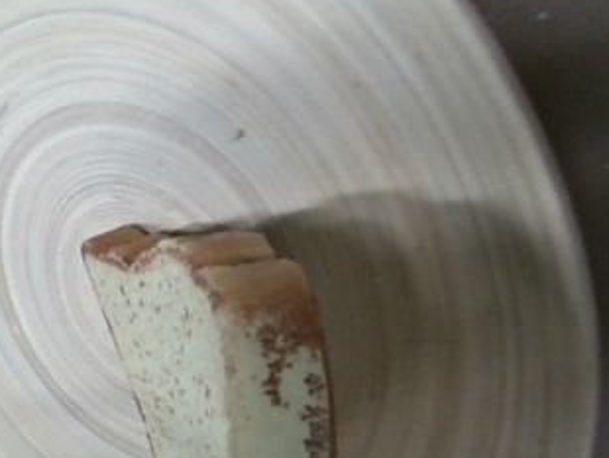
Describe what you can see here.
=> A pale, speckled object with a brown top, a bit like a piece of bread, sits on a round surface with a pattern of rings.
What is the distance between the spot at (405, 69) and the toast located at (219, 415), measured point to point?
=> around 0.090 meters
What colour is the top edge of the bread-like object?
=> Brown
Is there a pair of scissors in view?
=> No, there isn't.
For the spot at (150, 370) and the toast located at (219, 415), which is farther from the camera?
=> the spot at (150, 370)
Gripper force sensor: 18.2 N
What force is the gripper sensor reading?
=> The gripper force sensor reads 18.2 N.
